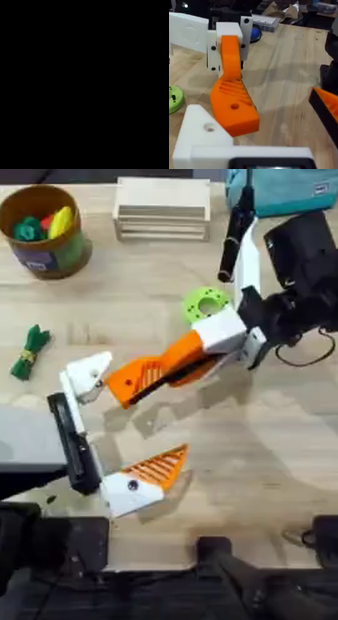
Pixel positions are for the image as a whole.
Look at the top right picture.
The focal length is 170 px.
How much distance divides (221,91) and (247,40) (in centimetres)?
11.9

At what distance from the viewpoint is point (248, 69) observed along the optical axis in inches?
21.31

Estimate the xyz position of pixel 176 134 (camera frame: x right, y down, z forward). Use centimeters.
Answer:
(-15.2, 9.9, 32.0)

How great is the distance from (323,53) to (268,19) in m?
0.334

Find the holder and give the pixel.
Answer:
[204, 136]

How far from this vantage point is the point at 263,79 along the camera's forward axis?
1.656 feet

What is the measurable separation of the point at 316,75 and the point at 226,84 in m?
0.425

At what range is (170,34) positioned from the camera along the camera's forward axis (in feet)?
0.956

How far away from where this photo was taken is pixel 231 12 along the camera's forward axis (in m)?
0.244

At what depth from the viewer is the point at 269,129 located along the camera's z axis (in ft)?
1.184

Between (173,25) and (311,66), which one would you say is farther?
(311,66)

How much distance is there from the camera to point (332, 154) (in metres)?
0.334

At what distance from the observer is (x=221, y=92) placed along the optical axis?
0.570ft

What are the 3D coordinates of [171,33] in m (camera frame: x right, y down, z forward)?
(-0.145, -0.091, 0.289)

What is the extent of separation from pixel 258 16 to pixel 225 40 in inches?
30.60

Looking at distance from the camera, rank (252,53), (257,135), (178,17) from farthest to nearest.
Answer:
(252,53) → (257,135) → (178,17)

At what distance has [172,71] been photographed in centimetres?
48.9

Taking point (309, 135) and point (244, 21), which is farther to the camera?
point (309, 135)
